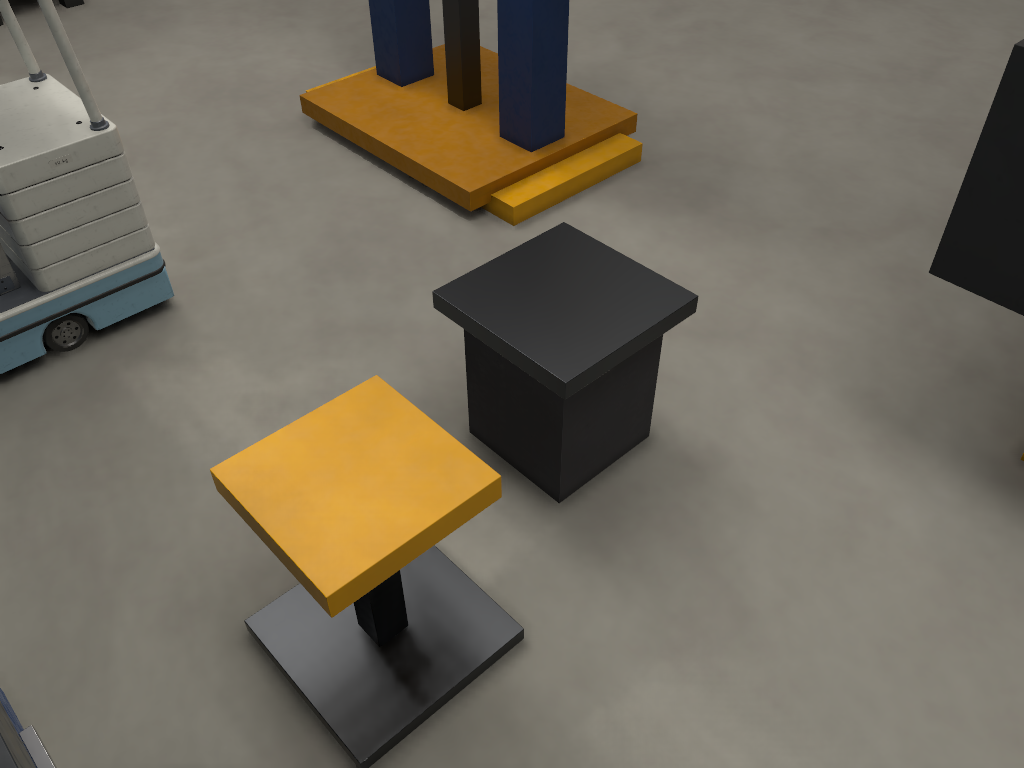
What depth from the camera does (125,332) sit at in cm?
278.1

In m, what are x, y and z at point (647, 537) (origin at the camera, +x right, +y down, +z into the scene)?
(0.332, 0.377, 2.176)

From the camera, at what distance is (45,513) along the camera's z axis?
7.366ft

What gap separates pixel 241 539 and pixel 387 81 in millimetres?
2369

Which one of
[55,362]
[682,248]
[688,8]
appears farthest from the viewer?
[688,8]

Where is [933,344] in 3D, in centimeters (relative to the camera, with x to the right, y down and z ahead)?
(128.8, -12.1, 271.0)

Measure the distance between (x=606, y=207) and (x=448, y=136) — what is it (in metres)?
0.690

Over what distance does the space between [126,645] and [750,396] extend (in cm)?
173.2

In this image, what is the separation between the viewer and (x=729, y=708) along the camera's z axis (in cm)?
184.7

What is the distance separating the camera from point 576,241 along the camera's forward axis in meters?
2.279

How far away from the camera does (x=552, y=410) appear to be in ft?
6.784

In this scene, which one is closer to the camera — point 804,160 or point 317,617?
point 317,617

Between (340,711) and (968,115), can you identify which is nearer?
(340,711)

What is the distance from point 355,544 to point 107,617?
87.8 cm

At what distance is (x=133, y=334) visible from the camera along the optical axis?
9.098 feet

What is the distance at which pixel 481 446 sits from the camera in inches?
94.75

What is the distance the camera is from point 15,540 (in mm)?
2183

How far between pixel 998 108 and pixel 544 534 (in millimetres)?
1345

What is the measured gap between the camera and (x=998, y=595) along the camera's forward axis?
2046mm

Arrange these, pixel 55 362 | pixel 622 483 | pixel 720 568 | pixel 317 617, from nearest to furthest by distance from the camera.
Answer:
pixel 317 617
pixel 720 568
pixel 622 483
pixel 55 362

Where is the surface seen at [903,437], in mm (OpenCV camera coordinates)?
(1068, 146, 2420)

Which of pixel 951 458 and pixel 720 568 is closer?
pixel 720 568

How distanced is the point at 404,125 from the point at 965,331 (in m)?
2.172
